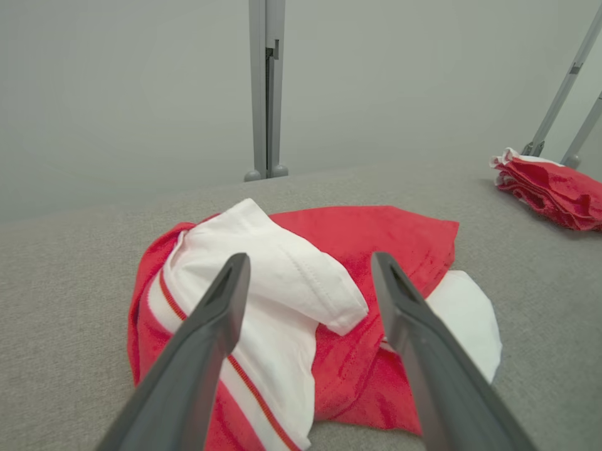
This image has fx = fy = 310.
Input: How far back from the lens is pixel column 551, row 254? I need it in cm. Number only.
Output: 31.5
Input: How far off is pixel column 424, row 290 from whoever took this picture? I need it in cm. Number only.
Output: 23.5
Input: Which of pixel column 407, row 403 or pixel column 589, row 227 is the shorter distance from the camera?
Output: pixel column 407, row 403
